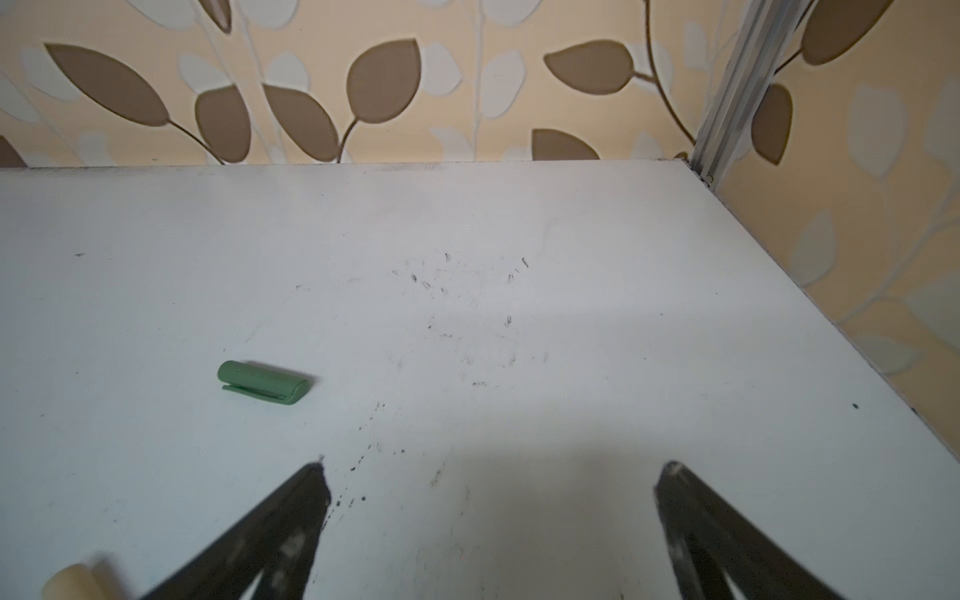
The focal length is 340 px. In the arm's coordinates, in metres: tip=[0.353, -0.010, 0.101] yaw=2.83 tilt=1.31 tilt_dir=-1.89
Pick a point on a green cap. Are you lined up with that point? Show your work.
Green cap: at (251, 380)
Spot straight below the gripper: (486, 564)
Offset right in the image ≈ -0.146 m
Offset up in the image ≈ 0.086 m
Image right, in the arm's axes = (cos(yaw), sin(yaw)) = (cos(2.83), sin(2.83)) = (-0.952, 0.307)
Image up, in the arm's axes = (-sin(yaw), cos(yaw)) = (-0.307, -0.952)
Move = offset right × image right + offset up × image up = -0.146 × (-0.952, 0.307) + 0.086 × (-0.307, -0.952) = (0.113, -0.127) m
New position = tip + move = (0.353, -0.010) + (0.113, -0.127) = (0.466, -0.137) m
Length of the move = √(0.113² + (-0.127)²) = 0.170 m
Lined up (within 0.02 m)? 0.170 ≥ 0.02, so no
